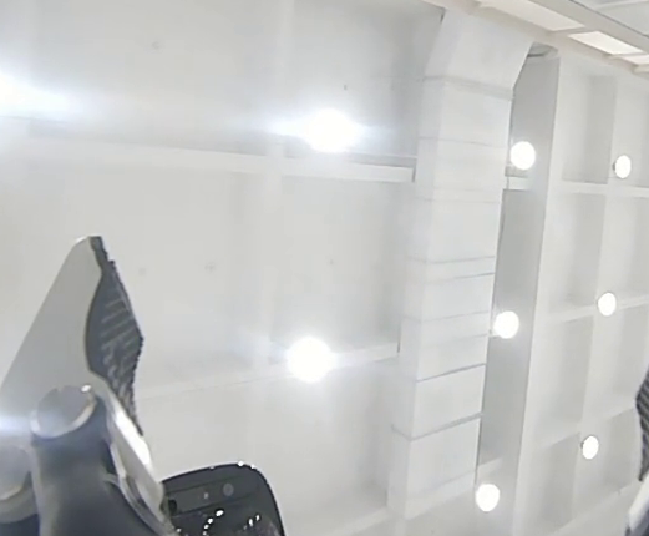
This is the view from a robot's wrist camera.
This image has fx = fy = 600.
Operator: Out of point [503, 358] and point [368, 171], which is closer in? Answer in a sentence.
Robot: Point [368, 171] is closest.
Operator: How far is point [249, 384] from me, looking through this camera? Tell me briefly.
Robot: About 5.02 meters.
Operator: Which is at a greater distance from the camera, point [607, 388] or point [191, 409]? Answer in a sentence.
Robot: Point [607, 388] is further.
Operator: please estimate depth for point [275, 182]
Answer in a sentence.
Robot: The camera is 4.87 meters from point [275, 182].
Operator: Camera distance of point [390, 178]? Tell me briefly.
Robot: Estimated at 5.41 meters.
